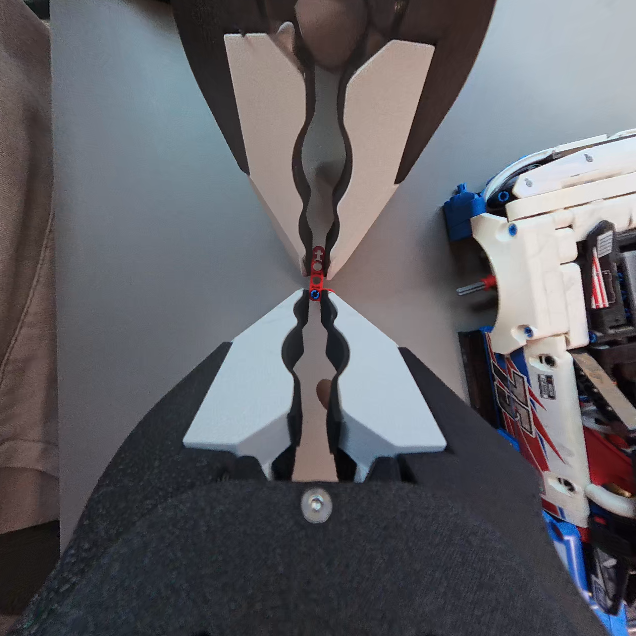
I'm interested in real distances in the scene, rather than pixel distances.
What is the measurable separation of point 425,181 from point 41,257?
0.805ft

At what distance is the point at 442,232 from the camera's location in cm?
16.5

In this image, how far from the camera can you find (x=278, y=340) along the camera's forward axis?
97 mm

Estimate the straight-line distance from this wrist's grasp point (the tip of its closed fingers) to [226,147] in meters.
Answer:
0.106

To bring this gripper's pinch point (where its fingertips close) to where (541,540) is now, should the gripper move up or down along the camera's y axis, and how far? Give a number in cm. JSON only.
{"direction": "down", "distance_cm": 5.5}

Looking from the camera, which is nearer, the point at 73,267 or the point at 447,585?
the point at 447,585

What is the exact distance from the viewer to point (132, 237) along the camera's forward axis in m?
0.170

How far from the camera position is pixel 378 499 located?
0.050 metres

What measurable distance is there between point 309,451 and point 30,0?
0.337m

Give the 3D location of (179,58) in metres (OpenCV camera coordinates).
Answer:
(-0.082, -0.154, 0.158)

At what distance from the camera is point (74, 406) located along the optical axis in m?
0.181

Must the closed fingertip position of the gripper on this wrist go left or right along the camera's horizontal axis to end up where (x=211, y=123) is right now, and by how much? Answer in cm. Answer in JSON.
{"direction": "left", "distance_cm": 6.4}

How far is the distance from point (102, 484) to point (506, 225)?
16.9 cm

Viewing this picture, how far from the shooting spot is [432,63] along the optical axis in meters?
0.083

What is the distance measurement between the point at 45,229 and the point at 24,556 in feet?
1.031

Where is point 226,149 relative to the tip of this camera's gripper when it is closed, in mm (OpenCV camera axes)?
(-56, -89, 10)

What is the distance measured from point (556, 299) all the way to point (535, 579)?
0.119 m

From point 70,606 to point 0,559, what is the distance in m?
0.393

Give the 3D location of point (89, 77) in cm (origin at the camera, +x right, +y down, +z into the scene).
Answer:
(-13.7, -14.5, 16.0)

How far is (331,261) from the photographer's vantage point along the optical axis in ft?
0.459

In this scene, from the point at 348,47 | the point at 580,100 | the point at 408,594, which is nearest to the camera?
the point at 408,594

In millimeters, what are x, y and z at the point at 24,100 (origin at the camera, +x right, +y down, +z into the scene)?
(-163, -121, 149)

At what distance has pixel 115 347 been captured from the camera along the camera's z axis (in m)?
0.177

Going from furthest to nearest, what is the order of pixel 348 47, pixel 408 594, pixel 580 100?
pixel 580 100
pixel 348 47
pixel 408 594

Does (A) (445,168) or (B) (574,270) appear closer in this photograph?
(B) (574,270)

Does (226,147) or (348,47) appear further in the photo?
(226,147)

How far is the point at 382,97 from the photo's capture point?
8.9 cm
